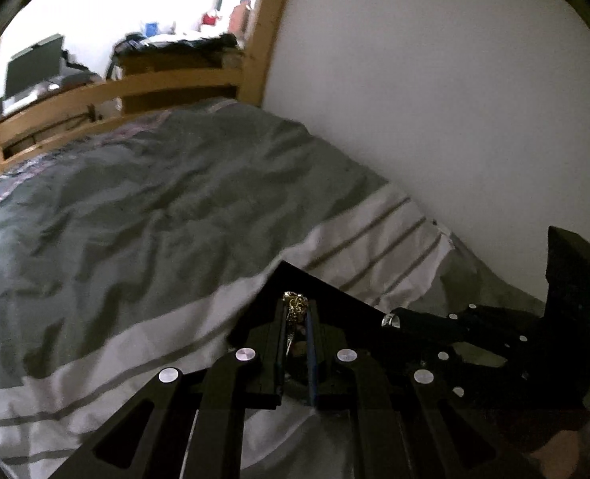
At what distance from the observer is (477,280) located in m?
0.350

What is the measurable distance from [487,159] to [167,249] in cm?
60.6

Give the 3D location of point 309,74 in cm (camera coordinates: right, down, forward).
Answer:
(4.6, -54.8, 67.9)

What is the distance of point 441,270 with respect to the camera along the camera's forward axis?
0.354 meters

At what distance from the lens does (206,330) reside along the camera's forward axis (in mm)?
247

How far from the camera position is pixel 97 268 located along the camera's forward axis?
24.6 cm

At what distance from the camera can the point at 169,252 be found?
0.302 meters

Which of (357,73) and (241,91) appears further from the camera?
(241,91)

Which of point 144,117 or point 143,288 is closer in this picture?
point 143,288

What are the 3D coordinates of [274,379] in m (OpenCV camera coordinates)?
(-0.007, 0.045, 0.071)

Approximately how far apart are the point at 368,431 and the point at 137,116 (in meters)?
0.955

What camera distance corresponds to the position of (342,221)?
0.396m

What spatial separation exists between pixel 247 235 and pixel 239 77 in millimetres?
776

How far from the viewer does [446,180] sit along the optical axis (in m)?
0.470

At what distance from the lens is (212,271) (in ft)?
0.996

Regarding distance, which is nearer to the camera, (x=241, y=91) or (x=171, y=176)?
(x=171, y=176)

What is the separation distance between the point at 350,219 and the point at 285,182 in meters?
0.142

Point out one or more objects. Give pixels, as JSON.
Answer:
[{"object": "thin gold chain", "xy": [295, 308]}]
